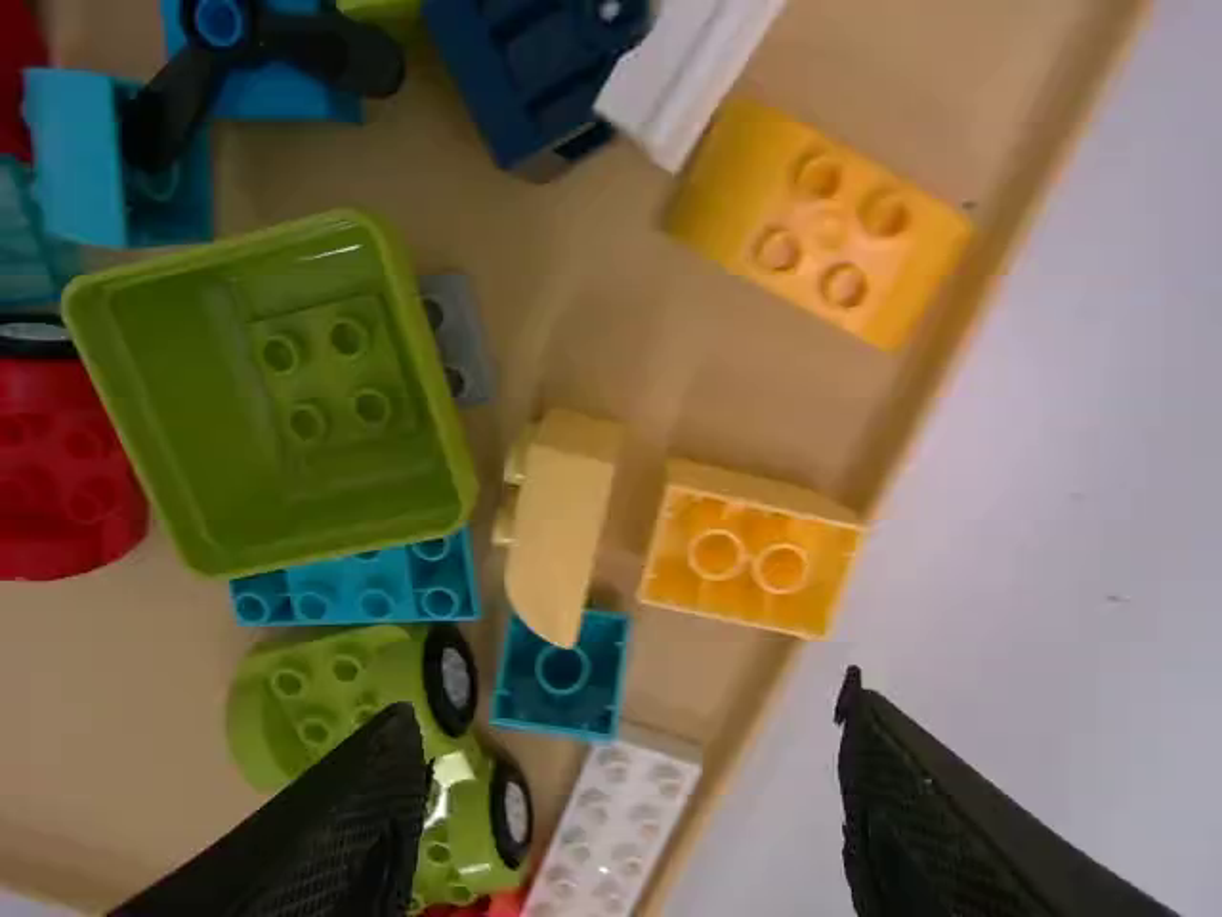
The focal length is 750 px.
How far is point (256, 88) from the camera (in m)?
0.148
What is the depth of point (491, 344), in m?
0.185
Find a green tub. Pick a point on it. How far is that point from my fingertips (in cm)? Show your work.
Where the fingertips would meet: at (631, 736), depth ≈ 9.5 cm
Green tub: at (275, 402), depth ≈ 16.6 cm
Ahead = object depth − fingertip depth = 16.6 − 9.5 = 7.1 cm
Right of the fingertips ≈ -7.9 cm
Down from the fingertips ≈ -4.9 cm
Distance = √(ahead² + right² + down²) = √(7.1² + (-7.9)² + (-4.9)²) = 11.7 cm
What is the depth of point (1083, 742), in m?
0.221
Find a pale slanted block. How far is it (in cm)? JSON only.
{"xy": [562, 526], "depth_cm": 16.5}
